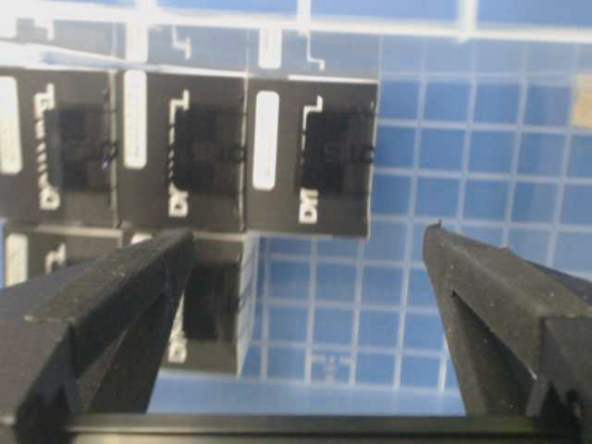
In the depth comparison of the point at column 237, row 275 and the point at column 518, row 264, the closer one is the point at column 518, row 264.
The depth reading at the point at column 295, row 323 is 29.5 cm.
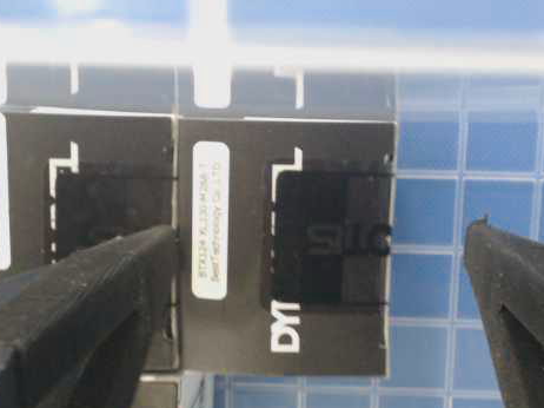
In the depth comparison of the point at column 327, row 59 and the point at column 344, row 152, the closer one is the point at column 344, row 152.
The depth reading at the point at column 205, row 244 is 16.9 cm.
